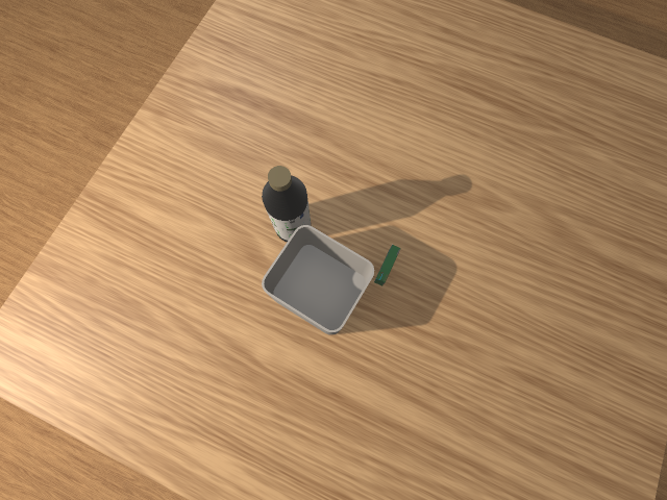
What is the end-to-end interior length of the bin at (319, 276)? 129 millimetres
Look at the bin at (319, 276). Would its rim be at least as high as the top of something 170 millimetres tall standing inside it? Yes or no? no
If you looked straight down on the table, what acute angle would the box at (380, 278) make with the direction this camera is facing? 22 degrees
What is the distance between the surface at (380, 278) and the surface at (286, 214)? 195 millimetres
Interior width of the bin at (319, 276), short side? 114 millimetres
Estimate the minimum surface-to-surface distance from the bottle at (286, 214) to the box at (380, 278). 141 millimetres
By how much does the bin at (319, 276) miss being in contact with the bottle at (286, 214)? 8 millimetres
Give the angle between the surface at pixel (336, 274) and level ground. 0 degrees
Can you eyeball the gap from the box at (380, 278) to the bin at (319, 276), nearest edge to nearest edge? 12 millimetres
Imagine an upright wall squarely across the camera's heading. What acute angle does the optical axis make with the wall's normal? 75 degrees
